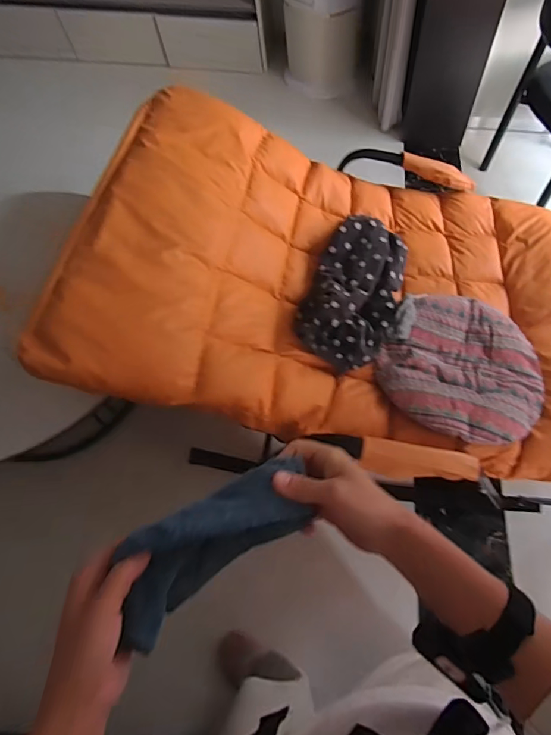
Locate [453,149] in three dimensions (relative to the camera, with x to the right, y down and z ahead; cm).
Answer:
(83.6, -102.6, 190.2)

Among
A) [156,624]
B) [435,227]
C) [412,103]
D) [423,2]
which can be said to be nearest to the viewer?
[156,624]

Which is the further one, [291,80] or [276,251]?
[291,80]

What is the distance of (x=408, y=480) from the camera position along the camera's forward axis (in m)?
1.372

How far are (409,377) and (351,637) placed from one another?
0.906 meters

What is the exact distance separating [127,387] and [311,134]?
176.7cm

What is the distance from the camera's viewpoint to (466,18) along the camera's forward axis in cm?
143.4

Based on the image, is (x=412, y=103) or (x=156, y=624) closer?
(x=156, y=624)

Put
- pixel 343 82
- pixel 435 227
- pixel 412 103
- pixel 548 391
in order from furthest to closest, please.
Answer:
pixel 343 82 → pixel 412 103 → pixel 435 227 → pixel 548 391

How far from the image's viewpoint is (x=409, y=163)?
1251 millimetres

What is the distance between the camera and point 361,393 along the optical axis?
108.1 cm

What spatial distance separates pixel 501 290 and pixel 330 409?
63.6 centimetres

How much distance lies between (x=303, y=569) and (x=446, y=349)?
90.3cm

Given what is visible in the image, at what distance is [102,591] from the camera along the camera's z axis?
0.392 m

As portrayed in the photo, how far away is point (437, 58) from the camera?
5.270ft

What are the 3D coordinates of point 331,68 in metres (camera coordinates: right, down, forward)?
(0.274, -1.483, 2.028)

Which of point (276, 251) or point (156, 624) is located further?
point (276, 251)

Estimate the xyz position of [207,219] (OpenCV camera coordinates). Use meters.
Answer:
(-0.153, -0.349, 1.037)

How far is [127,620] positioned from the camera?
392mm

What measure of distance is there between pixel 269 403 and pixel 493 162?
155.9 centimetres

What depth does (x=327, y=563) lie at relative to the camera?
1.562m

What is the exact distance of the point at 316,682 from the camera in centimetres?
148.7

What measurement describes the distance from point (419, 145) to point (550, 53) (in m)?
0.692
